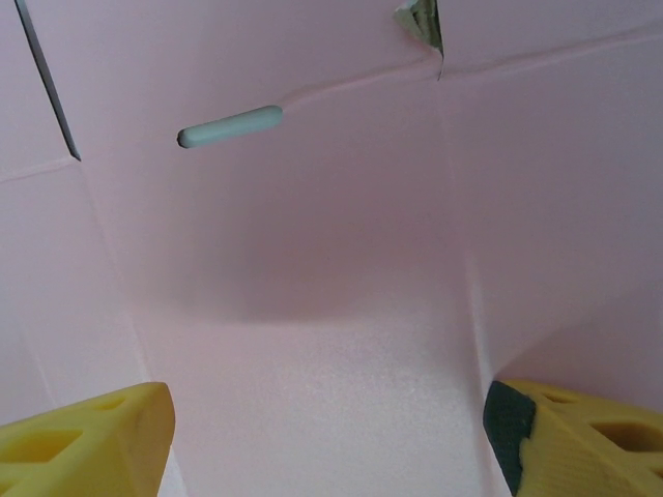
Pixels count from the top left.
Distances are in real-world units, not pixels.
straight-line distance pixel 524,17 to pixel 561,443: 0.072 meters
distance from camera to pixel 524,17: 0.065 meters
viewer distance to pixel 110,470: 0.069 meters
nearer the camera, pixel 57,244 or pixel 255,164: pixel 255,164
